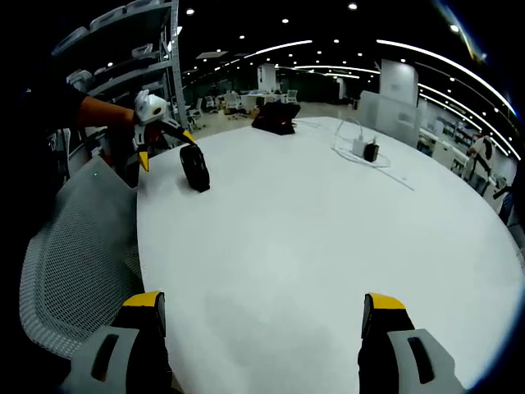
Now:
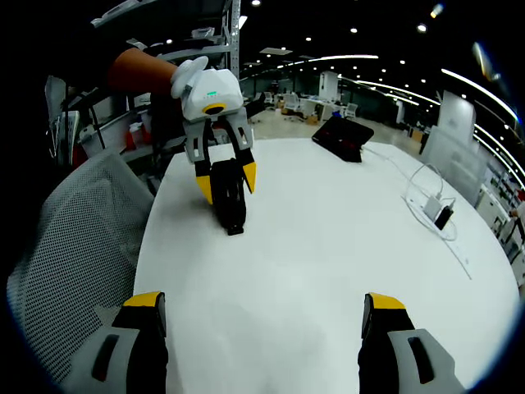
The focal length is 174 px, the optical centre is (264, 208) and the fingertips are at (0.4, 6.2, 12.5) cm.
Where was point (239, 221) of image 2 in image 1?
[206, 184]
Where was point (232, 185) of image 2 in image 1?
[196, 156]
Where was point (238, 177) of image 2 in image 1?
[198, 151]
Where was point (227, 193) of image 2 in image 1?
[194, 162]
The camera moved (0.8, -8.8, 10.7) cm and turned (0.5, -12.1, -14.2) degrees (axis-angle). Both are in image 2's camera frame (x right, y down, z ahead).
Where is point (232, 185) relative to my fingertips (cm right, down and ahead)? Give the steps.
In image 1: (196, 156)
Lens distortion: too large to triangulate
Estimated depth ≈ 23.6 cm
Right of the camera = (x - centre x) × depth / focal length = (232 - 264) × 23.6 / 174 = -4.3 cm
Down from the camera = (y - centre y) × depth / focal length = (185 - 208) × 23.6 / 174 = -3.1 cm
From the fingertips = (right, down, depth) - fingertips = (-4.3, -3.1, 23.6) - (0.4, 6.2, 12.5) = (-4.7, -9.3, 11.1) cm
Between the fingers? no
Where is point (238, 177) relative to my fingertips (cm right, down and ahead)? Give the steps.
In image 1: (198, 151)
Lens distortion: too large to triangulate
Estimated depth ≈ 24.2 cm
Right of the camera = (x - centre x) × depth / focal length = (238 - 264) × 24.2 / 174 = -3.6 cm
Down from the camera = (y - centre y) × depth / focal length = (177 - 208) × 24.2 / 174 = -4.3 cm
From the fingertips = (right, down, depth) - fingertips = (-3.6, -4.3, 24.2) - (0.4, 6.2, 12.5) = (-4.0, -10.5, 11.7) cm
Between the fingers? no
